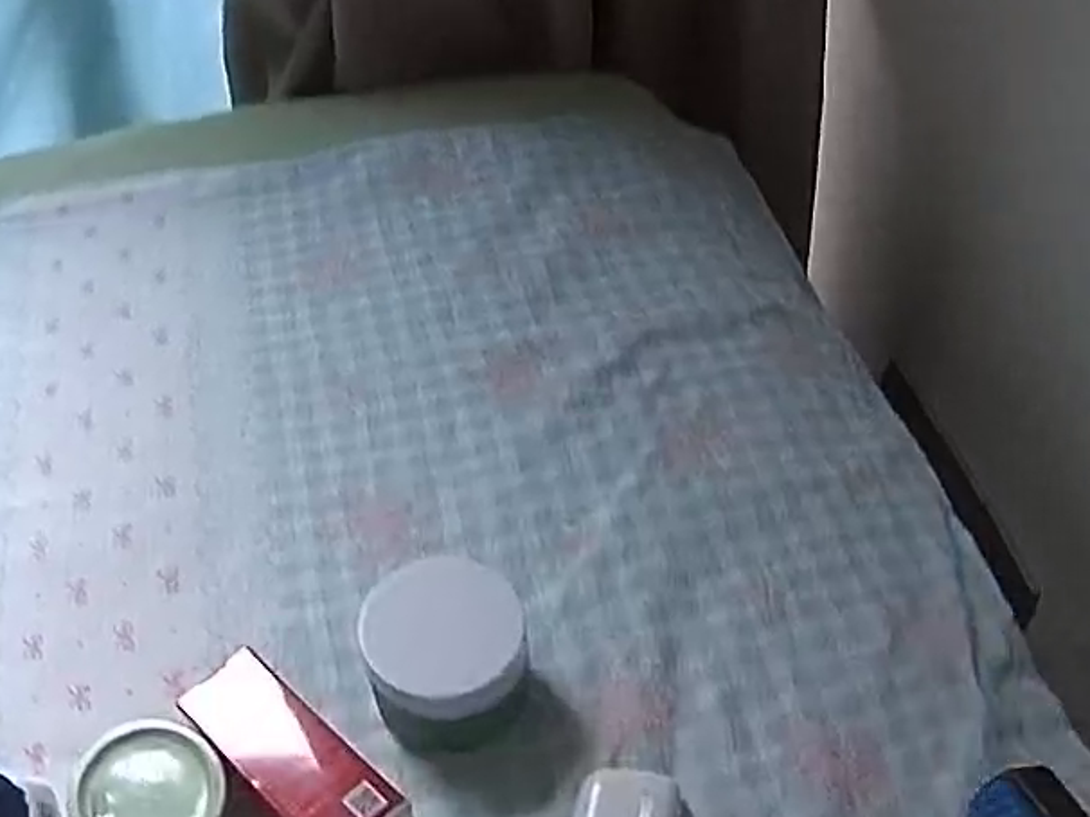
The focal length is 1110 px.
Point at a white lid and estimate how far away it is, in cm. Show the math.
Position in the image: (446, 648)
Edges: (370, 676), (520, 601)
Span in the image = sqrt((520 - 370)^2 + (676 - 601)^2) = 168 px
Physical span: about 6.8 cm
Depth = focal length * physical span / span in the image = 1110 * 6.8 / 168 = 44.9 cm
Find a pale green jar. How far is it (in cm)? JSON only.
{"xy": [150, 805], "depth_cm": 40.9}
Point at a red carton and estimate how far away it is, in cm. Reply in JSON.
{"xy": [303, 765], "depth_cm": 42.0}
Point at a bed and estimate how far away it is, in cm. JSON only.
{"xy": [671, 351], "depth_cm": 61.4}
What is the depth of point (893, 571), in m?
0.508
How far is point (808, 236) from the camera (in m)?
0.949
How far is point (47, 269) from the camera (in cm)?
69.7
